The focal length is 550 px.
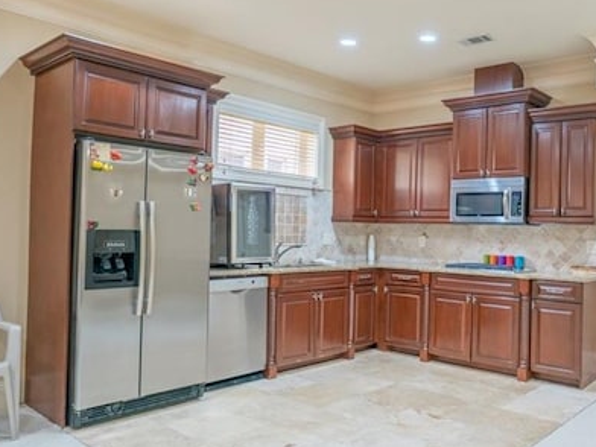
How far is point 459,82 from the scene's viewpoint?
5870mm

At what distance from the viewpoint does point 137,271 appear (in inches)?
152

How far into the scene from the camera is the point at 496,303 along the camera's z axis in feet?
15.7

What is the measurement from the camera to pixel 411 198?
6.04m

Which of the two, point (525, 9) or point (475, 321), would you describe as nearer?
point (525, 9)

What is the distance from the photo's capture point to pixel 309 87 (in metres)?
5.97

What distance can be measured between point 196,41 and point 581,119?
349 cm

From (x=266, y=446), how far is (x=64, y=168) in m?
2.14

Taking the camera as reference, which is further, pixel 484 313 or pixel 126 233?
pixel 484 313

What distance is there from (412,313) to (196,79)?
9.97ft

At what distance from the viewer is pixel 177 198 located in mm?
4035

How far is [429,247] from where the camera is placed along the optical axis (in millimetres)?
6206

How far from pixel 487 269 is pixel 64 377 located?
3697 millimetres

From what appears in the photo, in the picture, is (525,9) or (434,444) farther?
(525,9)

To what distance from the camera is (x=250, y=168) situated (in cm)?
550

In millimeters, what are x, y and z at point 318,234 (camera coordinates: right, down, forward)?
(242, 125, 6148)

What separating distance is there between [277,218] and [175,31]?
2.01m

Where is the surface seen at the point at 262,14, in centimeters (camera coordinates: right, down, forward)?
(-27, -166, 442)

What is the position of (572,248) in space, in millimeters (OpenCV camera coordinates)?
(2630, 242, 5002)

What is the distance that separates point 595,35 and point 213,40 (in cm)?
332

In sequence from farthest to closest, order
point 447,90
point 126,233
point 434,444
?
point 447,90
point 126,233
point 434,444

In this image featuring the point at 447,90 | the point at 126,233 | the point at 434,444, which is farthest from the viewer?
the point at 447,90

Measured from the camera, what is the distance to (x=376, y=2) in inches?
159
